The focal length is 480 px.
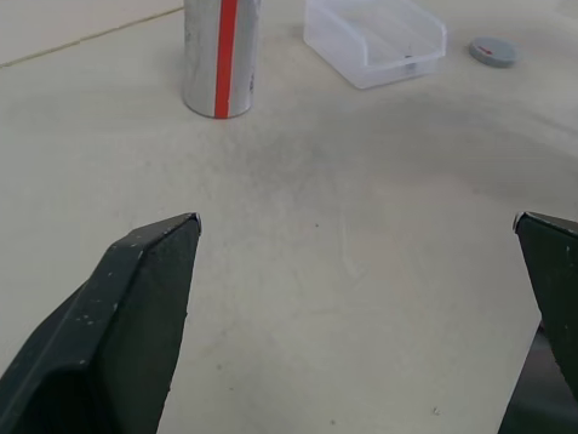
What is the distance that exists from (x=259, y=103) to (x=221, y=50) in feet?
0.208

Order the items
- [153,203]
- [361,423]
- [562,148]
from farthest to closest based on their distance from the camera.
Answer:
[562,148] → [153,203] → [361,423]

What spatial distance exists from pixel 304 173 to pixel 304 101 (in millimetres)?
84

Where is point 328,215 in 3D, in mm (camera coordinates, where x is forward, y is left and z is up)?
(285, -24, 1)

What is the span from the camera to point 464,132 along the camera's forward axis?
368mm

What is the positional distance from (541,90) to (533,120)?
0.061 m

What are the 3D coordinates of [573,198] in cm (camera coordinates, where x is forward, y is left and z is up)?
(33.4, -20.6, 1.4)

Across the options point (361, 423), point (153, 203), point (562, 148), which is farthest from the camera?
point (562, 148)

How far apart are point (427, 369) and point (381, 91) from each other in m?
0.241

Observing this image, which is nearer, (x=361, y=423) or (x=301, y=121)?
(x=361, y=423)

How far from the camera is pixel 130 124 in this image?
12.49 inches

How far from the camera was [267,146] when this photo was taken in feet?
1.056

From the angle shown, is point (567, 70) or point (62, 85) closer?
point (62, 85)

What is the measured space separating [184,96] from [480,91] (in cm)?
25.9

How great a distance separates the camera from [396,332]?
9.36 inches

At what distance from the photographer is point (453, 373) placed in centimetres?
22.8

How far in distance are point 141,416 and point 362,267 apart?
20.1 centimetres

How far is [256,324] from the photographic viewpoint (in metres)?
0.230

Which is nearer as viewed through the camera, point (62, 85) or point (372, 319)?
point (372, 319)

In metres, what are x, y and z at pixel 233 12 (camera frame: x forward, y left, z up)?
(0.283, 0.033, 0.122)

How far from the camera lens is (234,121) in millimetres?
335

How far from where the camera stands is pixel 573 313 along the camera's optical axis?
7.9cm

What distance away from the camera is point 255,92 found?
1.191ft
